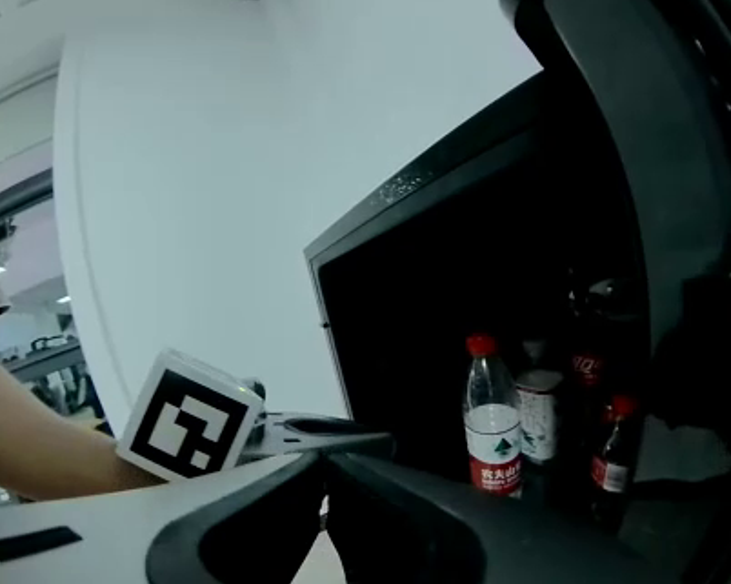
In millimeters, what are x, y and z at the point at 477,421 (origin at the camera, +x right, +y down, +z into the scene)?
(125, 139, 278)

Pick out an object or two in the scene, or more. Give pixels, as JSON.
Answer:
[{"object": "door", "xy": [728, 204]}]

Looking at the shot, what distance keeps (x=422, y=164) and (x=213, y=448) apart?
0.679 feet

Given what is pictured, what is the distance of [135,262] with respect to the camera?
0.747 metres

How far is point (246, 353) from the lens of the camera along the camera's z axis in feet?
2.965

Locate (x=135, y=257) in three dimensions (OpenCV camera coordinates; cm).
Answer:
(-78.0, -13.0, 74.8)

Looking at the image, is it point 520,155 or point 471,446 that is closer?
point 520,155

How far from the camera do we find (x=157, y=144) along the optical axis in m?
0.798

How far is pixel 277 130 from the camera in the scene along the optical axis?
3.317 feet

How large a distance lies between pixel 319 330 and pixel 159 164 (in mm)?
881

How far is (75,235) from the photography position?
64.3cm

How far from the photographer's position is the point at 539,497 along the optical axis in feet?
1.047

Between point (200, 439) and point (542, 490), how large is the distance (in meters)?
0.460

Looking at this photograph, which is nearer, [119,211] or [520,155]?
[520,155]

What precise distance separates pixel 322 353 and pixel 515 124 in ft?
3.279

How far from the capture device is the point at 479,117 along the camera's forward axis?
127 mm

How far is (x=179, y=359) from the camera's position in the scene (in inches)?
4.75

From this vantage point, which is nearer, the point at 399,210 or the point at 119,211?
the point at 399,210
